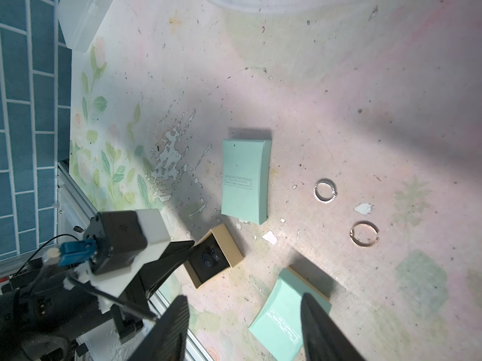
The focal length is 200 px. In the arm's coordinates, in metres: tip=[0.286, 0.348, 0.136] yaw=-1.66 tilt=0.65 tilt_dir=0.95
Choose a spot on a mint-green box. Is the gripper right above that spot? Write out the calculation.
Mint-green box: at (245, 154)
Spot straight below the gripper: (309, 225)
Gap right in the image ≈ -0.063 m
Gap up in the image ≈ 0.064 m
Image right, in the arm's axes = (cos(yaw), sin(yaw)) = (cos(-1.66), sin(-1.66)) = (-0.089, -0.996)
Image up, in the arm's axes = (-sin(yaw), cos(yaw)) = (0.996, -0.089)
Move = gap right * image right + gap up * image up = -0.063 * (-0.089, -0.996) + 0.064 * (0.996, -0.089) = (0.069, 0.057) m
New position = tip + move = (0.286, 0.348) + (0.069, 0.057) = (0.355, 0.405) m
Distance to move = sqrt(0.069^2 + 0.057^2) = 0.089 m
Lined up (within 0.02 m)? 0.089 >= 0.02, so no
